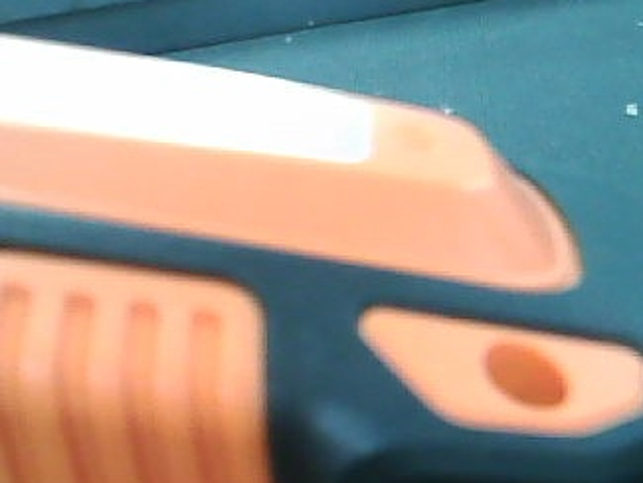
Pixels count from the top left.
4.3 cm: is pixel (446, 234) farther than that from the camera? Return JSON. Answer: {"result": true}
Camera-to-pixel (224, 109) range? In cm, please. Return JSON. Answer: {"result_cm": 8.2}
Next, the distance between pixel (446, 234) and pixel (4, 331). In cm, please. Return JSON. Answer: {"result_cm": 3.2}
Determine whether pixel (422, 101) or pixel (216, 214) is closer to the camera. Return JSON. Answer: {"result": "pixel (216, 214)"}
